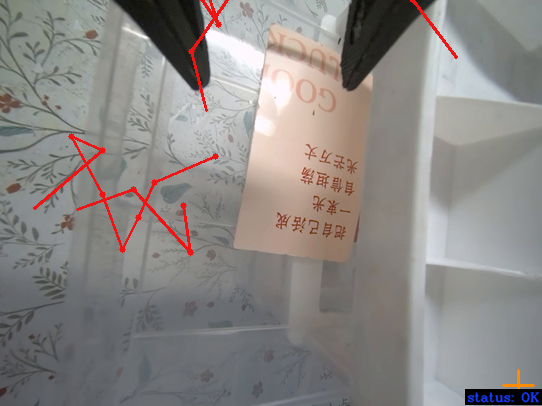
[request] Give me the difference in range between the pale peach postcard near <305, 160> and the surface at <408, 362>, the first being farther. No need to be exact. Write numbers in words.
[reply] seventy-two millimetres
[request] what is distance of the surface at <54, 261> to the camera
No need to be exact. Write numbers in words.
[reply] two hundred eleven millimetres
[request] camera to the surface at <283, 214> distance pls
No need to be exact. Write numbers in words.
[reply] one hundred fifty millimetres
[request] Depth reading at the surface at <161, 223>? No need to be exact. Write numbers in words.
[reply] two hundred fifty millimetres
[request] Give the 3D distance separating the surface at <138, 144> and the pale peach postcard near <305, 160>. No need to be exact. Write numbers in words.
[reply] one hundred eighty-seven millimetres
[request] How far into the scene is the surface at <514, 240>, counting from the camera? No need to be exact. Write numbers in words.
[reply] one hundred eight millimetres
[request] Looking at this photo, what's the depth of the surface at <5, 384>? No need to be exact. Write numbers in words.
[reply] one hundred ninety-seven millimetres
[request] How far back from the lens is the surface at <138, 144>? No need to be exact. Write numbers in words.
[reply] two hundred forty-one millimetres
